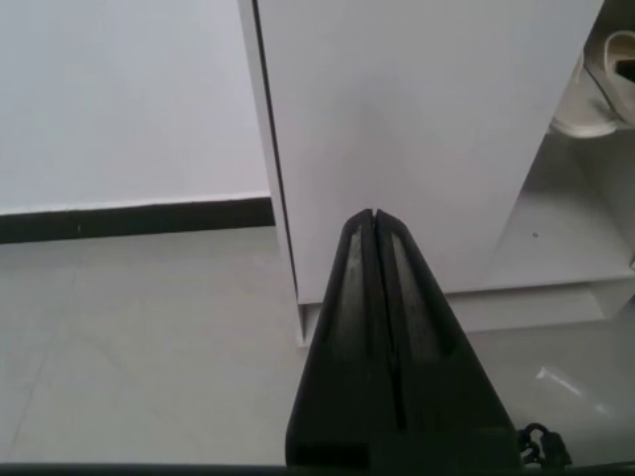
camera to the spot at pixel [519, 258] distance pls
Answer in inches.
around 19.2 inches
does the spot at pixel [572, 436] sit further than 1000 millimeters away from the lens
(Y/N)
N
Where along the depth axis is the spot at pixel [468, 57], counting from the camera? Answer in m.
around 0.264 meters
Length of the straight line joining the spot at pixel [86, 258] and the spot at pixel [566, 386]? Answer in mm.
around 681 millimeters
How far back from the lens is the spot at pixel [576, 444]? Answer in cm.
around 47.8 centimeters
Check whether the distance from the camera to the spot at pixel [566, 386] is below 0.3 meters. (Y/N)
N
